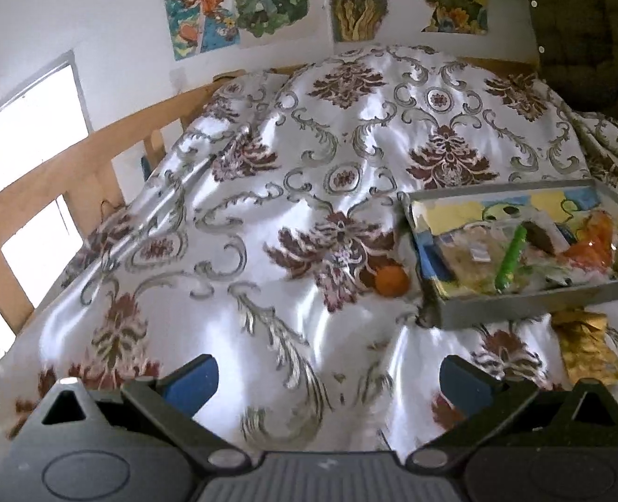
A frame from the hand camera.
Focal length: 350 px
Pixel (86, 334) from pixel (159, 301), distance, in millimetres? Around 87 millimetres
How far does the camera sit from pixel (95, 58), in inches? Around 40.8 inches
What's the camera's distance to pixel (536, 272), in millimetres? Around 321 millimetres
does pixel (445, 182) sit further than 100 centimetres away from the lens No
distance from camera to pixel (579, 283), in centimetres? Around 26.6 centimetres
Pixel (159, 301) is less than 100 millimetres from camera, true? No
